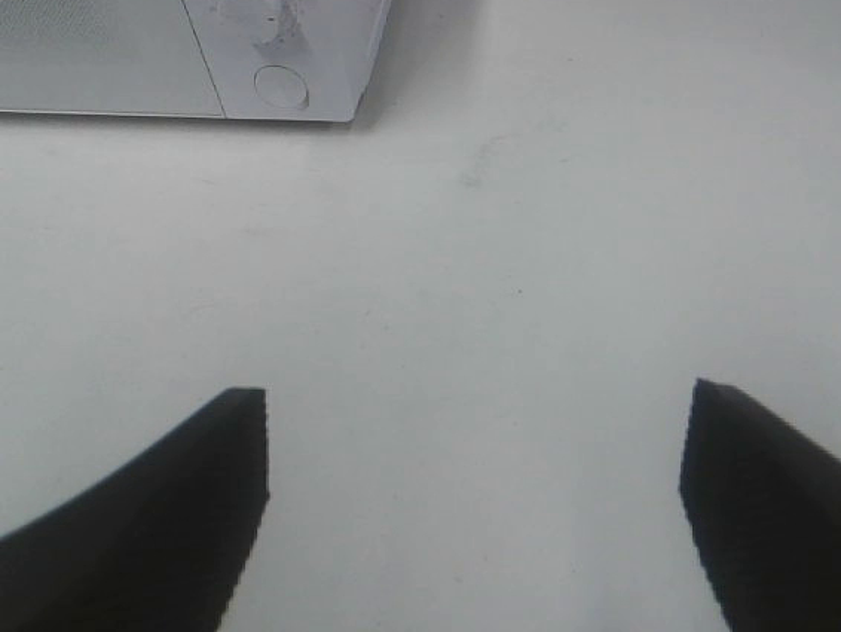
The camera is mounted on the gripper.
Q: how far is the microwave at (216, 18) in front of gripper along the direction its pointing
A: 39.2cm.
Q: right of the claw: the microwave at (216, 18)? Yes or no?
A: No.
